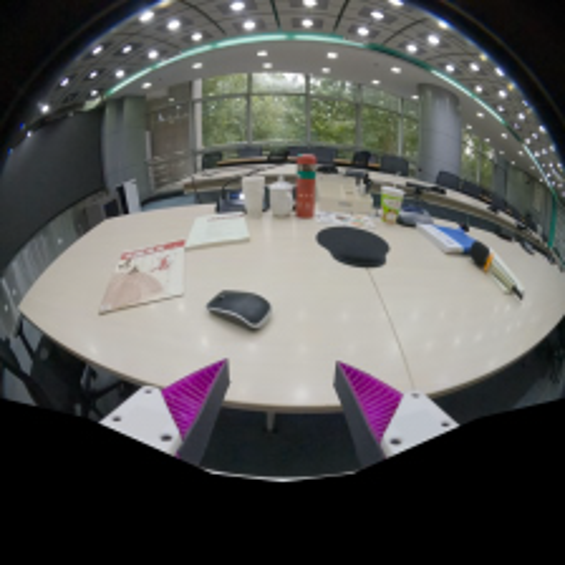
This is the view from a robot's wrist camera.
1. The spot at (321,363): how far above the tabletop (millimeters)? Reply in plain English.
The spot at (321,363) is 0 mm above the tabletop.
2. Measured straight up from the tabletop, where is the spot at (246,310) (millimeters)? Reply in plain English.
Measured up from the tabletop, the spot at (246,310) is at 22 mm.
